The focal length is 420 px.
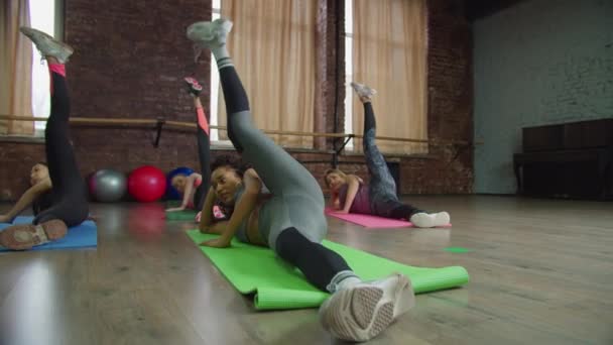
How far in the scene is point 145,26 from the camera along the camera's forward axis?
4.98 m

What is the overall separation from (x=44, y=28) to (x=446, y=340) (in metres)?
5.46

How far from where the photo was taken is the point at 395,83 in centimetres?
652

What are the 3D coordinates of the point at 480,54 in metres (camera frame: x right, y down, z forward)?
(3.00, -2.03, 7.20)

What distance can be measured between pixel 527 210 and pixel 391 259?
9.30 feet

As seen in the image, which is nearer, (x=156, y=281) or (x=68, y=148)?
(x=156, y=281)

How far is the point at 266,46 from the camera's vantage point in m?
5.65

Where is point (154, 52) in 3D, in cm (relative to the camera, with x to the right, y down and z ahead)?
(-182, -143, 501)

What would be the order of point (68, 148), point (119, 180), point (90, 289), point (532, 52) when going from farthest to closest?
point (532, 52), point (119, 180), point (68, 148), point (90, 289)

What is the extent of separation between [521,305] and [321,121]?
5.02 metres

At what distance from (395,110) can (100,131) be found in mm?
4162

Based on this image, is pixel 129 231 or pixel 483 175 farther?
pixel 483 175

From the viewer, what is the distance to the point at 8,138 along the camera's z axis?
437 cm

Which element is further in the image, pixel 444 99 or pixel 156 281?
pixel 444 99

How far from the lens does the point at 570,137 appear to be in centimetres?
542

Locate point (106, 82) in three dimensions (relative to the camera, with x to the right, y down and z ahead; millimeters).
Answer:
(-2292, -1033, 4781)

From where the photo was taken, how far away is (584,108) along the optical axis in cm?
571

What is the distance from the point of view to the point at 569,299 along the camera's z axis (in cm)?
110

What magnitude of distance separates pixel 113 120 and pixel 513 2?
6.05 meters

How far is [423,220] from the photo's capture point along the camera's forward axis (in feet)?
8.48

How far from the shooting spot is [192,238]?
212cm

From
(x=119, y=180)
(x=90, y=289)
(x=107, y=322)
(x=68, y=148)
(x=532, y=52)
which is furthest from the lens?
(x=532, y=52)

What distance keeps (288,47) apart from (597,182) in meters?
4.28
